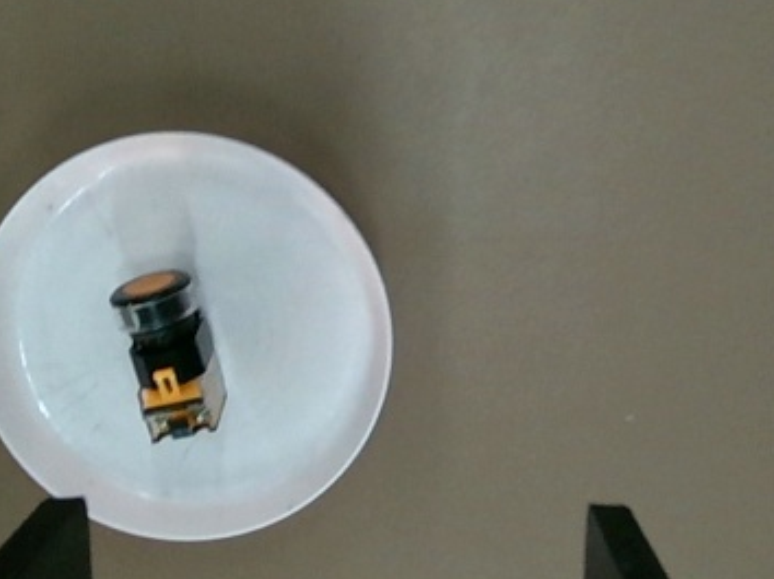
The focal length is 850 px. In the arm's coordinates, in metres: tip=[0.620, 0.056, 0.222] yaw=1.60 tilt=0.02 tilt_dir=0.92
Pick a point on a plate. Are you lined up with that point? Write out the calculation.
Plate: pixel (287, 274)
Going straight down, the gripper lands at: (363, 289)
Gap right in the picture ≈ -0.034 m
Gap up in the picture ≈ 0.006 m
Picture right, in the arm's axes = (cos(yaw), sin(yaw)) = (cos(1.60), sin(1.60)) = (-0.029, 1.000)
Picture up, in the arm's axes = (-sin(yaw), cos(yaw)) = (-1.000, -0.029)
Move = gap right × picture right + gap up × picture up = -0.034 × (-0.029, 1.000) + 0.006 × (-1.000, -0.029) = (-0.005, -0.034) m
New position = tip + move = (0.620, 0.056) + (-0.005, -0.034) = (0.615, 0.022) m
Length of the move = √((-0.005)² + (-0.034)²) = 0.034 m
Lined up (within 0.02 m)? 0.034 ≥ 0.02, so no
